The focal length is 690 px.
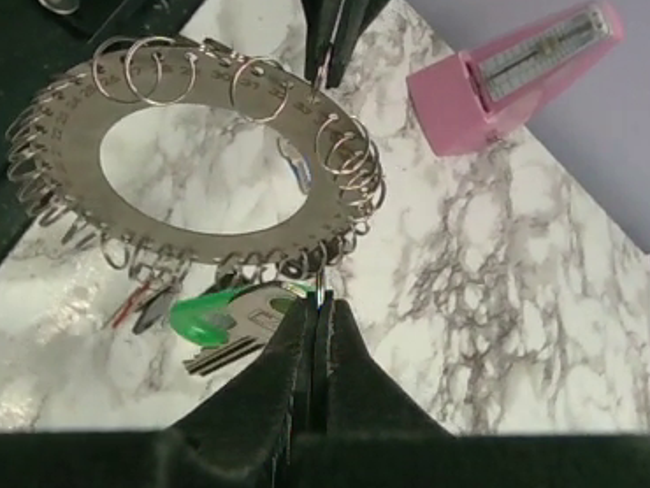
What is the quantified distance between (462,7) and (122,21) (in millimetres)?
432

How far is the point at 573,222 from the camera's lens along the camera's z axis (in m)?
0.849

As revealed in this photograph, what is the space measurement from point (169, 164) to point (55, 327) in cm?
14.5

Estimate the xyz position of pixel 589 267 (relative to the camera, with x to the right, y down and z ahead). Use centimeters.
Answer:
(32.5, 2.9, 83.6)

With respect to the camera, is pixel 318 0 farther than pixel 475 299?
No

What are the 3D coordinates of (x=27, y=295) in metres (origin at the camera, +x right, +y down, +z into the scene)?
(-0.171, 0.030, 0.402)

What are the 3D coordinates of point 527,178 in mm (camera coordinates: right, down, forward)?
(242, -79, 813)

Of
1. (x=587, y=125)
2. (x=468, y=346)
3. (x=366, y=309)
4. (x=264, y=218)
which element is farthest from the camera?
(x=587, y=125)

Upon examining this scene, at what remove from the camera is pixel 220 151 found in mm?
527

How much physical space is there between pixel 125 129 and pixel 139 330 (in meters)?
0.142

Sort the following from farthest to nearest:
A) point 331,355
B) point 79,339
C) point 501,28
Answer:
point 501,28
point 79,339
point 331,355

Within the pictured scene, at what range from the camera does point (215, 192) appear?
1.676 ft

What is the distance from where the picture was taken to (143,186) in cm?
47.4

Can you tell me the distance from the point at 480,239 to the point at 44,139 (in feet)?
1.741

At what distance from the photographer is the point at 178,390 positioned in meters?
0.441

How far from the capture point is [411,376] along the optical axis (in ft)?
1.894

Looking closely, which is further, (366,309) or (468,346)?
(468,346)

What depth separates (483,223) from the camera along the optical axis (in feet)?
2.363

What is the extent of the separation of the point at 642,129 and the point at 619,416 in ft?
1.165

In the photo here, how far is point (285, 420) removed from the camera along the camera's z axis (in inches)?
3.38

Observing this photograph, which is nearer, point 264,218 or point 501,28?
point 264,218

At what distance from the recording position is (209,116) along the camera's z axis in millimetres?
532

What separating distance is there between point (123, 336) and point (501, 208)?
1.523 feet
